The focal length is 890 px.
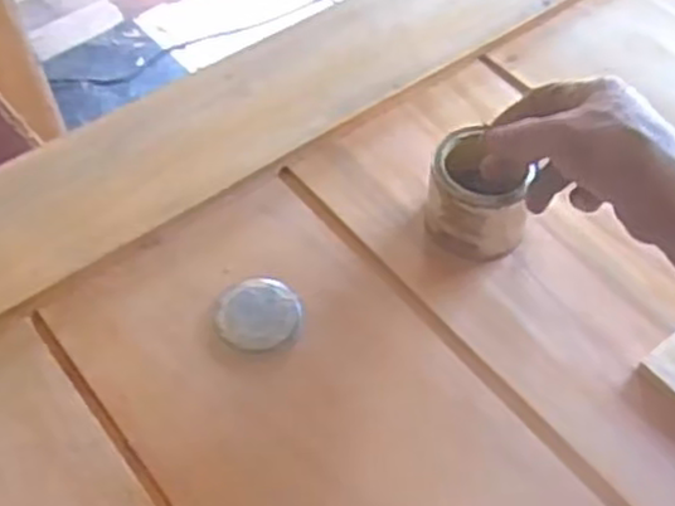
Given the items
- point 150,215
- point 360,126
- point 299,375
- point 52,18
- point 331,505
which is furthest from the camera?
point 52,18

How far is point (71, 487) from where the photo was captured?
1.759ft

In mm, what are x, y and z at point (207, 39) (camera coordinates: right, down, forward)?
(-318, -521, 2178)

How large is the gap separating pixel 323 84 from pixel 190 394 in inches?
11.10

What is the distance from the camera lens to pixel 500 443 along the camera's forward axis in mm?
536

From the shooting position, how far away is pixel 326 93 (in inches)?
28.06

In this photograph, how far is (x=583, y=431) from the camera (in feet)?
1.799

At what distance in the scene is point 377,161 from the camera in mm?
694

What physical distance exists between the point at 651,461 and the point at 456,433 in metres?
0.118

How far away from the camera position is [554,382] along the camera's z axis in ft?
1.871

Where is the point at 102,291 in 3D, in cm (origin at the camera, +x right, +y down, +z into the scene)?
(-16.1, 2.6, 61.3)

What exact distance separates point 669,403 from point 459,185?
19.2 cm

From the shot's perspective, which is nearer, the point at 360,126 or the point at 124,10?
the point at 360,126

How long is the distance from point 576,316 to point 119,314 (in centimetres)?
30.9

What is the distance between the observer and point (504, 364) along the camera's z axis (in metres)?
0.577

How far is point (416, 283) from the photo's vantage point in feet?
2.021

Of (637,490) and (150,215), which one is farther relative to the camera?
(150,215)

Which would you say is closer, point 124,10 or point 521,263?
point 521,263

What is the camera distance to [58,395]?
0.571m

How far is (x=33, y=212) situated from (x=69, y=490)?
20.5 centimetres

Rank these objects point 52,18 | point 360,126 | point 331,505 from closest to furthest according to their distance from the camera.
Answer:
point 331,505 → point 360,126 → point 52,18

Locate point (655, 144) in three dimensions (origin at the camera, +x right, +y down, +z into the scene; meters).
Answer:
(0.171, -0.059, 0.478)

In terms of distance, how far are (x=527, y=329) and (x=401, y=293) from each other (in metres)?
0.088
